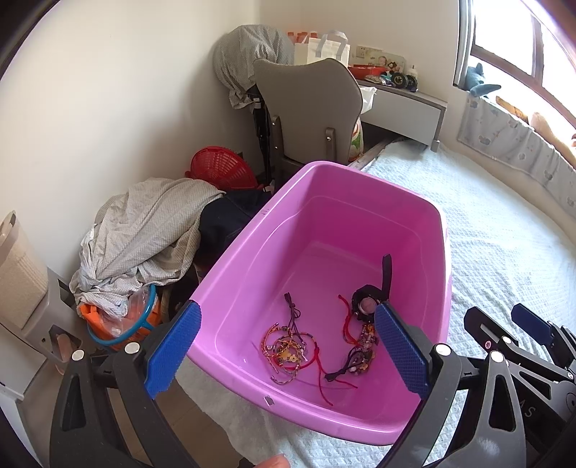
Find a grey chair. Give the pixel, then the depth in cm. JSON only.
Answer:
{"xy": [310, 104], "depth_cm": 68.7}

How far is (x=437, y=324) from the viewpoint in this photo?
0.185 meters

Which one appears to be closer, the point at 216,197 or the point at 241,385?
the point at 241,385

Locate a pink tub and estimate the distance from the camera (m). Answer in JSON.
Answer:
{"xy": [360, 180], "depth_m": 0.355}

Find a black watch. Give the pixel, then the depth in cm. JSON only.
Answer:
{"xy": [371, 302], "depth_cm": 34.9}

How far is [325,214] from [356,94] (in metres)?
0.448

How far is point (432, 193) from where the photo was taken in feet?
2.078

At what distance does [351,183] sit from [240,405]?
1.355 ft

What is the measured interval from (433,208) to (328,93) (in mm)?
536

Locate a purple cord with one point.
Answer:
[292,306]

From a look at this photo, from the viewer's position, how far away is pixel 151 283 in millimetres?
658

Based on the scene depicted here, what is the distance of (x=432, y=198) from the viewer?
614 mm

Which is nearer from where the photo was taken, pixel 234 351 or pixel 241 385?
pixel 241 385

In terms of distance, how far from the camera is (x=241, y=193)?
2.764ft

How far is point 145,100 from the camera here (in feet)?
2.201

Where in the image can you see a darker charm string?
[360, 355]

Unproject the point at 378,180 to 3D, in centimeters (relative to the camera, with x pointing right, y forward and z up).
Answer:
(15.3, 34.1, 10.2)

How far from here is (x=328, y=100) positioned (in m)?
0.628

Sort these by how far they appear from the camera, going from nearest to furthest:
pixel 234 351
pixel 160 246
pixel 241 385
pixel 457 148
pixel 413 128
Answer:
pixel 241 385
pixel 234 351
pixel 160 246
pixel 413 128
pixel 457 148

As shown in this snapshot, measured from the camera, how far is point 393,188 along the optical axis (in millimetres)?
336

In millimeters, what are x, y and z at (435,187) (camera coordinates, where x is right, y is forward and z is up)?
(536, 659, 195)

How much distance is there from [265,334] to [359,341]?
6.45 inches
